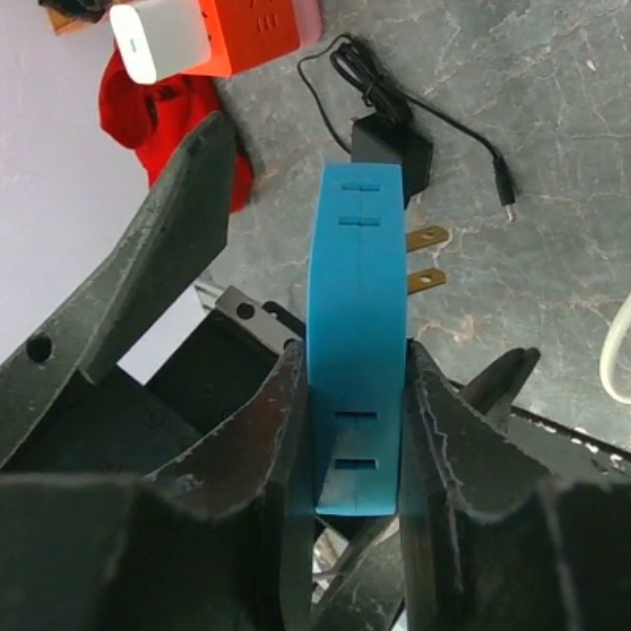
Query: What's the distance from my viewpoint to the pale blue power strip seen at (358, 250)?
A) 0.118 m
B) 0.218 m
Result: A) 0.118 m
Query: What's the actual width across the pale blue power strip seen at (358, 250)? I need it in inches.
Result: 0.6 in
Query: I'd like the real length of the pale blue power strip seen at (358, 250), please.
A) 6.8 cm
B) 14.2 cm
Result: A) 6.8 cm
